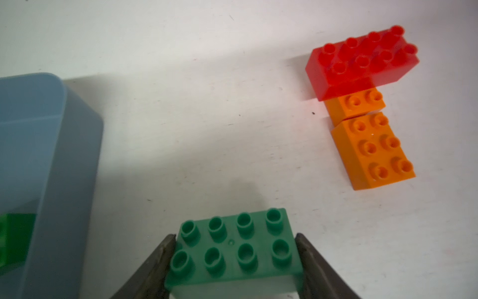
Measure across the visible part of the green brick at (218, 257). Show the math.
True size ≈ 5.5 cm
Edge pixels: (169, 264), (296, 248)
Size in pixels = √((296 − 169)² + (264 − 248)²) = 128 px
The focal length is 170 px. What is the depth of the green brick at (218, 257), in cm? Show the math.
Depth = focal length × true size / size in pixels = 170 × 5.5 / 128 = 7.3 cm
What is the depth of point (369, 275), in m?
0.112
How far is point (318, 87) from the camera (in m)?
0.131
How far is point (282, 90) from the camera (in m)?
0.157
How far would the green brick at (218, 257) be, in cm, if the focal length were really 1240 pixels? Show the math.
Depth = focal length × true size / size in pixels = 1240 × 5.5 / 128 = 53.3 cm
